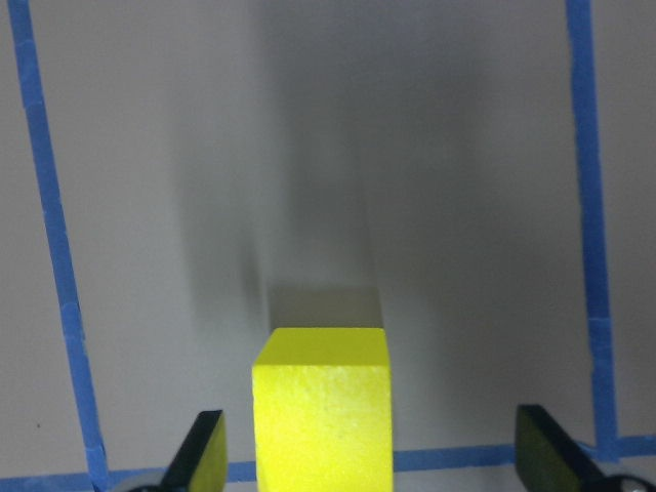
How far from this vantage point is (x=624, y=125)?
19.7 cm

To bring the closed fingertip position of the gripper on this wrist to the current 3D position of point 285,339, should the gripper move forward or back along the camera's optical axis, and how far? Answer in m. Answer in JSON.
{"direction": "forward", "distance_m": 0.039}

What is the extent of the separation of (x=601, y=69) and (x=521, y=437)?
0.496 feet

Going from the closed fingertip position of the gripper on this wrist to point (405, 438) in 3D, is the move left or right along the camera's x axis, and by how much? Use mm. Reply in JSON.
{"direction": "right", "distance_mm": 22}

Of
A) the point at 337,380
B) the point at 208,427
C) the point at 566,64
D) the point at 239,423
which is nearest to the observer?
the point at 208,427

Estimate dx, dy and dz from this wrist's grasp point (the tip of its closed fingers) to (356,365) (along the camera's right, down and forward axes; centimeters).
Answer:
(-0.3, -1.6, 0.9)

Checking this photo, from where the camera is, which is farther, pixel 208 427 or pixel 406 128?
pixel 406 128

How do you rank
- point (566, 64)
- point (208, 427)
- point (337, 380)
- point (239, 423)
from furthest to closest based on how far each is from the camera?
point (239, 423), point (566, 64), point (337, 380), point (208, 427)

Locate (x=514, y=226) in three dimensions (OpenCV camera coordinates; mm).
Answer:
(79, -9, 204)

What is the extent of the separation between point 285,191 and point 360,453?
0.363 ft

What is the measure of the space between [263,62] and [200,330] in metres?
0.123

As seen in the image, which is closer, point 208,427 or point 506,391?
point 208,427

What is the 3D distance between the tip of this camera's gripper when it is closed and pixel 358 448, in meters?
0.018

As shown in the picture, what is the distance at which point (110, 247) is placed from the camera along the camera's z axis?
21.8cm

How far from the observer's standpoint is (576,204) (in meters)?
0.201

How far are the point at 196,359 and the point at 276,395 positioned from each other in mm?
66

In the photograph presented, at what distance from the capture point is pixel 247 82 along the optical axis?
0.206 meters

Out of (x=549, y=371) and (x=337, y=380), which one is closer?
(x=337, y=380)

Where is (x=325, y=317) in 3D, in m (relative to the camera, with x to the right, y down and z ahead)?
(-0.002, 0.031, 0.215)

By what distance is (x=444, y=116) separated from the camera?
20.1cm

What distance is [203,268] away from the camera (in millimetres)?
216

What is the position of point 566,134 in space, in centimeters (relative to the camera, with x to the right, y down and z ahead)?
(9.9, -4.7, 19.9)

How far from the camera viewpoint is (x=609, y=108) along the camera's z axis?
0.645 feet

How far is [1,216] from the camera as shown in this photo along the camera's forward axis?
21.9 cm

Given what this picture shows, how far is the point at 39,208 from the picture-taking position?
8.56 inches

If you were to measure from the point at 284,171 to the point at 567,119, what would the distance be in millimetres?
121

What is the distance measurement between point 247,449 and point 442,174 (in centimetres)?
15.5
